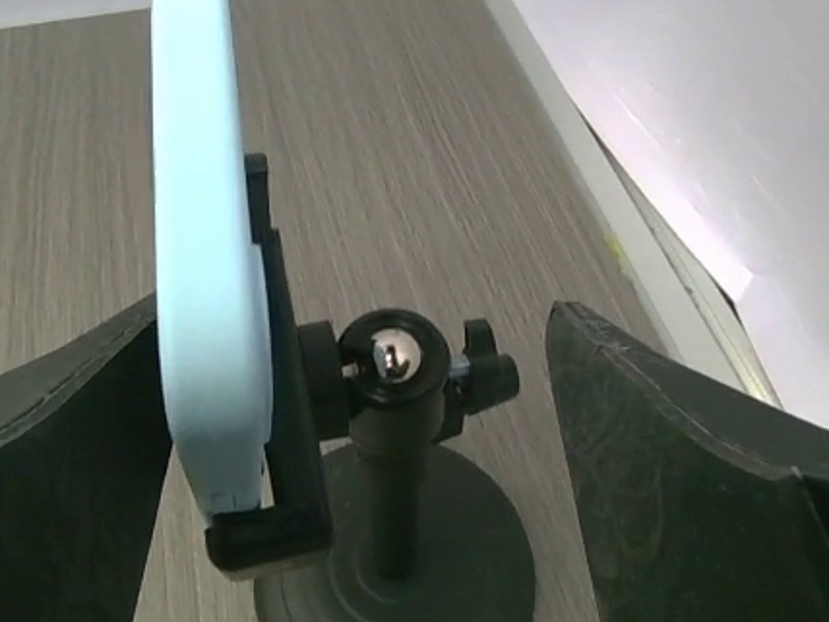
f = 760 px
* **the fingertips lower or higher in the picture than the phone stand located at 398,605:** higher
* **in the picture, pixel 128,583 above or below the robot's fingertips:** below
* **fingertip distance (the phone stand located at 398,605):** 19.5 cm
